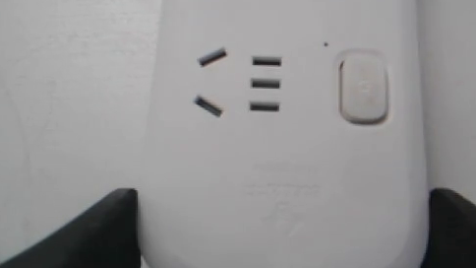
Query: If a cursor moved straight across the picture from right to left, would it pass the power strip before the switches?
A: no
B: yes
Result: A
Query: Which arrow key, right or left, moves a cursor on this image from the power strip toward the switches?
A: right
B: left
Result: A
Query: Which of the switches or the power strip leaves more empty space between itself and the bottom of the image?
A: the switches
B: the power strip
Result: A
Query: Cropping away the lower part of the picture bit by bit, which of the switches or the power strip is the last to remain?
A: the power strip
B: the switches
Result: B
